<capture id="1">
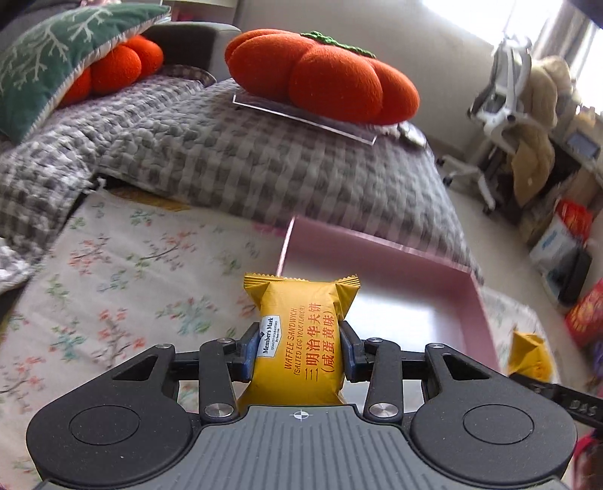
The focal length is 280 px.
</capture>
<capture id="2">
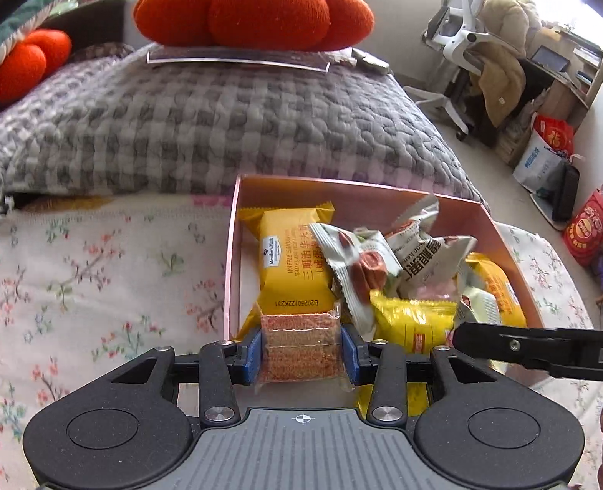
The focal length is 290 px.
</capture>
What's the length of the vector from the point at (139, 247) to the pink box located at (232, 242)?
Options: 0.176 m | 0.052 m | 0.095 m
0.095 m

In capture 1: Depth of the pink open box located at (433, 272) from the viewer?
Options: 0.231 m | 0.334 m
0.334 m

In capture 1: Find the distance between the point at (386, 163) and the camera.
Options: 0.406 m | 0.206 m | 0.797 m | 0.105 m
0.406 m

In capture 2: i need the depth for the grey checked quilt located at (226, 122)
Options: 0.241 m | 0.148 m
0.241 m

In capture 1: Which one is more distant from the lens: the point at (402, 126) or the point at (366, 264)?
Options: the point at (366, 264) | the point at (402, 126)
the point at (402, 126)

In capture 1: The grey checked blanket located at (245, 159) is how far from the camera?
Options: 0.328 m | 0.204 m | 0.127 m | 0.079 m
0.328 m

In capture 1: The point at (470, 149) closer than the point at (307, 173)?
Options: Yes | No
No

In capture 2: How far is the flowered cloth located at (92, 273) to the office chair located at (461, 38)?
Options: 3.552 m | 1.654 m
1.654 m

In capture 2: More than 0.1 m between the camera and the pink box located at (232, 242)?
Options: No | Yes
Yes

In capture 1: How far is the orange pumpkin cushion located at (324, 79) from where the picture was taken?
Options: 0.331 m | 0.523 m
0.331 m

